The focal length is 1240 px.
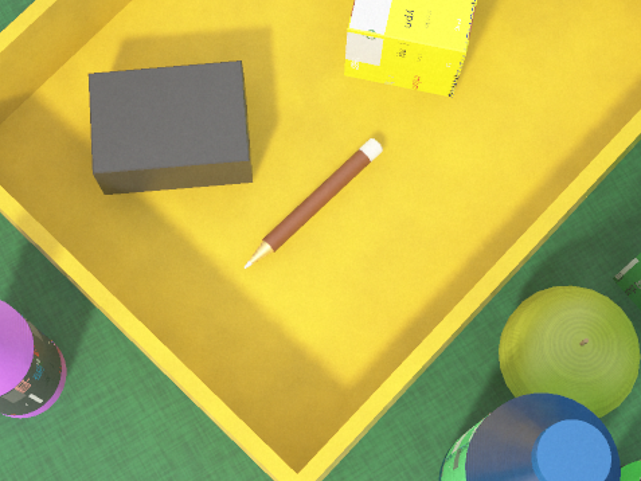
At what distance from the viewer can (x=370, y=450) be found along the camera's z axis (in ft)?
2.340

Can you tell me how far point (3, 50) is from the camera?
2.272 feet

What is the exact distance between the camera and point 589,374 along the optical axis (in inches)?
25.88

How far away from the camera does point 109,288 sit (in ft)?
2.402

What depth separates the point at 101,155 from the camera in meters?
0.706

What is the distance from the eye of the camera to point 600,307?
67.1 centimetres

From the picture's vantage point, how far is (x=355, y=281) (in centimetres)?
73.5

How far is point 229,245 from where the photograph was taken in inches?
29.11

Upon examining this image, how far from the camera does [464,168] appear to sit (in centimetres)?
75.3
